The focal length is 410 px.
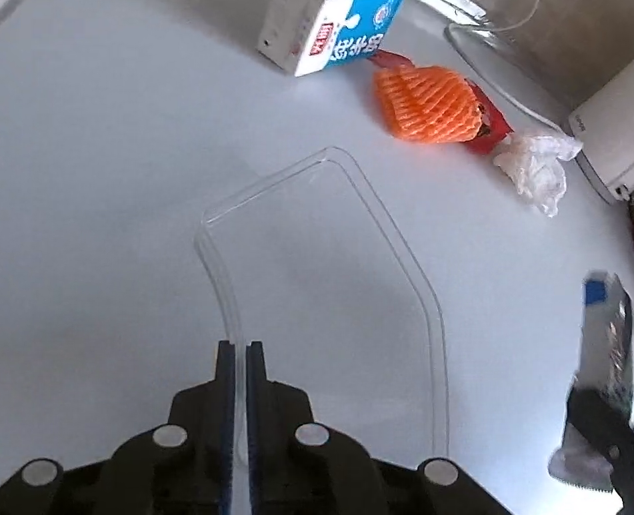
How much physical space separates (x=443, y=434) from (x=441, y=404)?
16 mm

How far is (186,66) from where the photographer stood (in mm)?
221

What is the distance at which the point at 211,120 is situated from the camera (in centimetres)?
21.0

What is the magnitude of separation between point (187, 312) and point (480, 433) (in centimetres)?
17.0

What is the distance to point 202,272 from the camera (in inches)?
6.71

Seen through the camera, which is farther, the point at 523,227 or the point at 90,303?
the point at 523,227

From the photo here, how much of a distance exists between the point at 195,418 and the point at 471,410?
17.4cm

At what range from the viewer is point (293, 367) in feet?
0.561

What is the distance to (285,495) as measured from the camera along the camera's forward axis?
0.069 m

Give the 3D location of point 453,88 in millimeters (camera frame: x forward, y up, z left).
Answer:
(274, 122, -105)

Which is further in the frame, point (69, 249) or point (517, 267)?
point (517, 267)

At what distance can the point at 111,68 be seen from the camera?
19.7 centimetres

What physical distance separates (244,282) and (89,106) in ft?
0.406

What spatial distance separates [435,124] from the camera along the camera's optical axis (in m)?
0.272

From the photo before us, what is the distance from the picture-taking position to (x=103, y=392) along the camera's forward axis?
0.131 m

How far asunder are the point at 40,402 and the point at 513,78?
0.607 meters

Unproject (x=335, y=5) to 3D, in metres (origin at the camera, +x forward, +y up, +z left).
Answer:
(0.216, 0.151, -0.017)

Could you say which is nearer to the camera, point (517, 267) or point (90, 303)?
point (90, 303)

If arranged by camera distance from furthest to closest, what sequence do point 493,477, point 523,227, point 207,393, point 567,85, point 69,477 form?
point 567,85 > point 523,227 > point 493,477 > point 207,393 > point 69,477

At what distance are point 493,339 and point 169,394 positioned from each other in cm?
19.1

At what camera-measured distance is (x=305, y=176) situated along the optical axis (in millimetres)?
221

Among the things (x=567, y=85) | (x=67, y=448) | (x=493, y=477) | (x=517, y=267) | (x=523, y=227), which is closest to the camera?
(x=67, y=448)

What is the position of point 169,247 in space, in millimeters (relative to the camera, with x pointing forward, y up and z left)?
(168, 4, 63)
